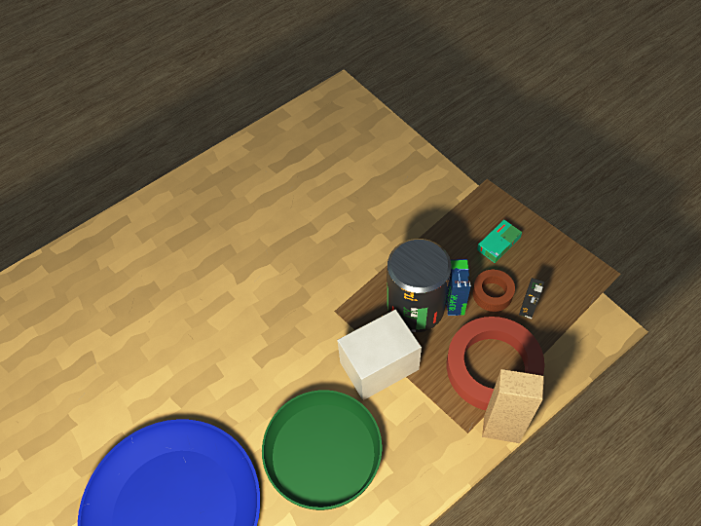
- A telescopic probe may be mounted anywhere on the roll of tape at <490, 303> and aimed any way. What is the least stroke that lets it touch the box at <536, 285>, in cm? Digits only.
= 1.4
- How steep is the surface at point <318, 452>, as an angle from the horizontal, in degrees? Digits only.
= 0
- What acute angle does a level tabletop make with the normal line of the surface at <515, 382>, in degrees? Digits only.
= 90
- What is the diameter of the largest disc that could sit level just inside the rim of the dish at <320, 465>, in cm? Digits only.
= 13.0
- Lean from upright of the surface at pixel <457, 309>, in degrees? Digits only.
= 0
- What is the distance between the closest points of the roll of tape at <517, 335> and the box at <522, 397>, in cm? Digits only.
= 0.7
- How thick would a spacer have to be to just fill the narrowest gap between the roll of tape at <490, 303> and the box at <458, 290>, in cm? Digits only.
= 1.4
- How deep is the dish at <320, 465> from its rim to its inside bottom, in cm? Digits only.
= 2.5
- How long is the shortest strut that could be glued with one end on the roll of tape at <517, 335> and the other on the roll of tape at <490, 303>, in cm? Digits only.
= 2.0
